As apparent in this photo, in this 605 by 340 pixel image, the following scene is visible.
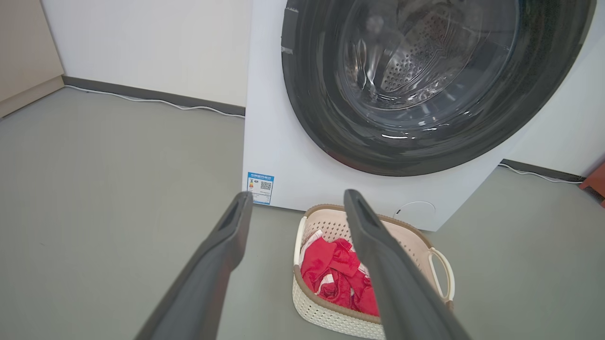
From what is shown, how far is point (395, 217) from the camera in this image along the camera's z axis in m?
0.702

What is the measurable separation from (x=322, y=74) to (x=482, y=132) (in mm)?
347

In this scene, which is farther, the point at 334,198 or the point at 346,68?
the point at 334,198

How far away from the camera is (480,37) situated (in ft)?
1.326

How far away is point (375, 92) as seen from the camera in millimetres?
486

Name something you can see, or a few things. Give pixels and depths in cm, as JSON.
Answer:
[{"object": "laundry basket", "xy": [330, 316], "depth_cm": 40.0}]

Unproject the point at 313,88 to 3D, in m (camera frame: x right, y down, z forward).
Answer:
(0.022, -0.180, 0.446)

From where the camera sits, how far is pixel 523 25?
1.153 feet

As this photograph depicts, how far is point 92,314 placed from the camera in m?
0.376

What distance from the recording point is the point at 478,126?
458mm

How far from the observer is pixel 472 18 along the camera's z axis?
0.385 meters

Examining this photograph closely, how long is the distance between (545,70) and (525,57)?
4.4 centimetres

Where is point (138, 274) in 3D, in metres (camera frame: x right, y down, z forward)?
(-0.324, 0.184, 0.448)

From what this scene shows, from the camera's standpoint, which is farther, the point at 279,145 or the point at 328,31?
the point at 279,145

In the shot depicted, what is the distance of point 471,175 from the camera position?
0.579m

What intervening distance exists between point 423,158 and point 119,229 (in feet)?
2.291

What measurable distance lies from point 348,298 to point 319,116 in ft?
1.251
